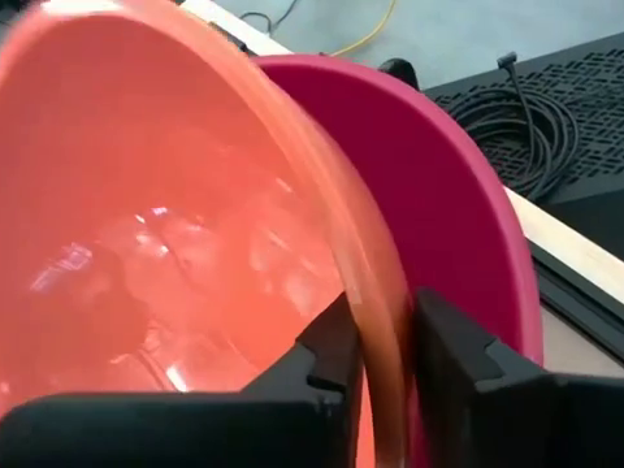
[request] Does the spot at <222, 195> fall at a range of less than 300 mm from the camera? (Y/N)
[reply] Y.
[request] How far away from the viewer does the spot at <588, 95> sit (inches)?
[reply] 20.9 in.
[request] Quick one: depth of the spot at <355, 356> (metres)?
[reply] 0.072 m.
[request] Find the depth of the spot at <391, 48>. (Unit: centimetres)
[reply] 155.7 cm.
